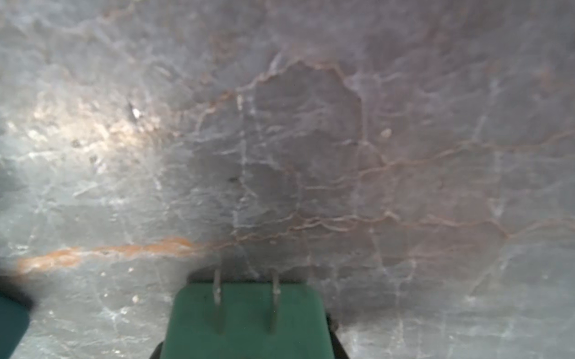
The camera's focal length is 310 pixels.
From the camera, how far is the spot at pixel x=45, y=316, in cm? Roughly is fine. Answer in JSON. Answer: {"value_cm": 9}
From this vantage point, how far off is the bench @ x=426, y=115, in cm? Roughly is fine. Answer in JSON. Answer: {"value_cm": 7}
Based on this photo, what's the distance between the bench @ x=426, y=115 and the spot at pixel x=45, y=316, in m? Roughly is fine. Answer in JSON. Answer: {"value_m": 0.12}
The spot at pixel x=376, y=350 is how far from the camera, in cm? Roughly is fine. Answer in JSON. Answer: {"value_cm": 11}
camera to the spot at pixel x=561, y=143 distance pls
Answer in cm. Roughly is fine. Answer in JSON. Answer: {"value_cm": 8}
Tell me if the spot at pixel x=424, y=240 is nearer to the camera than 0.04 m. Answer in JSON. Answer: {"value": false}
